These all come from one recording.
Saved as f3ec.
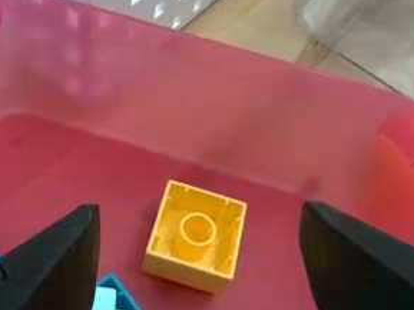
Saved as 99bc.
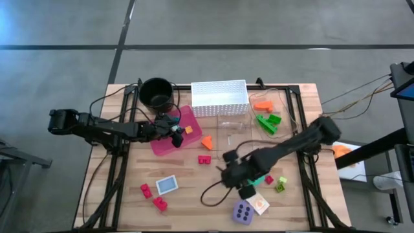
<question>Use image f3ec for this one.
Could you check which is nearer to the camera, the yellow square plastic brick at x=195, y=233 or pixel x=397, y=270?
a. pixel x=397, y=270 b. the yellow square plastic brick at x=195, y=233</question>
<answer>a</answer>
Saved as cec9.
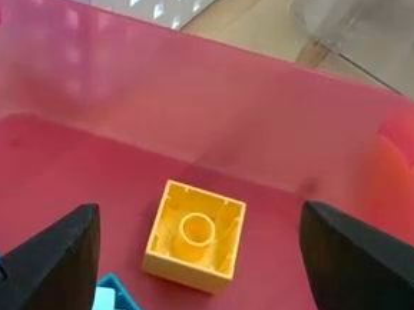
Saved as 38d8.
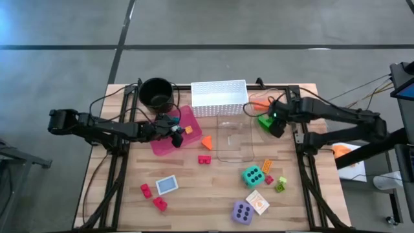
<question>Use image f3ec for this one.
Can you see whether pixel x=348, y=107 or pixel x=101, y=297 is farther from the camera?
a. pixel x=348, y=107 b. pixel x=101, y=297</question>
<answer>a</answer>
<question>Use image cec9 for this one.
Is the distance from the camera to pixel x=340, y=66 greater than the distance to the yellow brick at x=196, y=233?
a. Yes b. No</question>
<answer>a</answer>
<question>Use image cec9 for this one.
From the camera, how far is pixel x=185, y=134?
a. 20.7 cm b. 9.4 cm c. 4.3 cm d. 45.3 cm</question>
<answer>a</answer>
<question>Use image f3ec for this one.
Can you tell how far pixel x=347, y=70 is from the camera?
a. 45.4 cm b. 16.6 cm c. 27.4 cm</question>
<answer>c</answer>
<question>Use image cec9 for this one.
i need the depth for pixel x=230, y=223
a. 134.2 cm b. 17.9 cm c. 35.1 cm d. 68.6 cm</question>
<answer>b</answer>
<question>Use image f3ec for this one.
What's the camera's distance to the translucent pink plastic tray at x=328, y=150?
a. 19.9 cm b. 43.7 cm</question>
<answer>a</answer>
